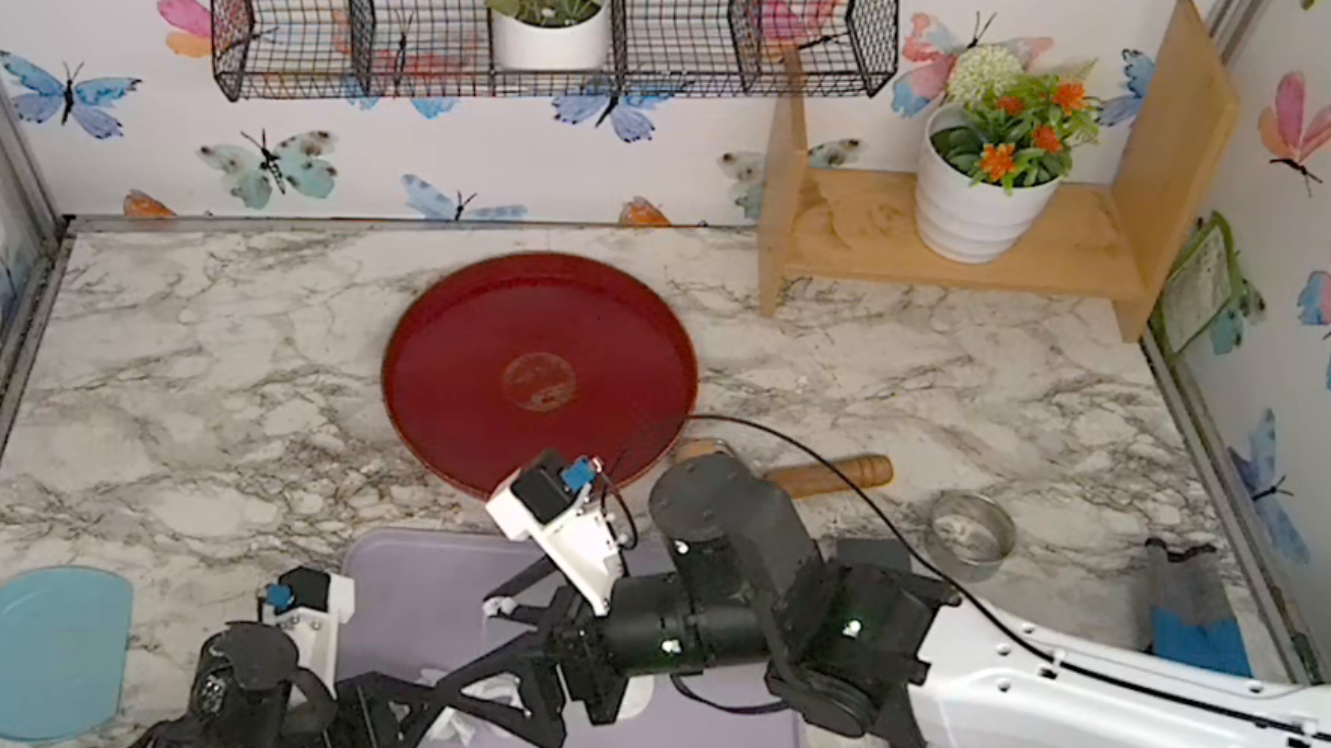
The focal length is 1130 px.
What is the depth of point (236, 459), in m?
1.049
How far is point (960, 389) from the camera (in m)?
1.099
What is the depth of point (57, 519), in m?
1.009
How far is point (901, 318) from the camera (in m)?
1.157
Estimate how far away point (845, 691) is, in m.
0.566
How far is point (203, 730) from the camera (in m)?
0.634
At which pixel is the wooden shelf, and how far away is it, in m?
(861, 231), 1.130 m
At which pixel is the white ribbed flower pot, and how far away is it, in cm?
(961, 220), 105.9 cm
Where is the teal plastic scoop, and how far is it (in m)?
(36, 652), 0.926 m
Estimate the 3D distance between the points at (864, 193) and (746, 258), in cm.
13.7
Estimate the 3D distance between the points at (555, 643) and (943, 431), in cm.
58.3
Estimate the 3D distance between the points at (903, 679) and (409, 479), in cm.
56.9
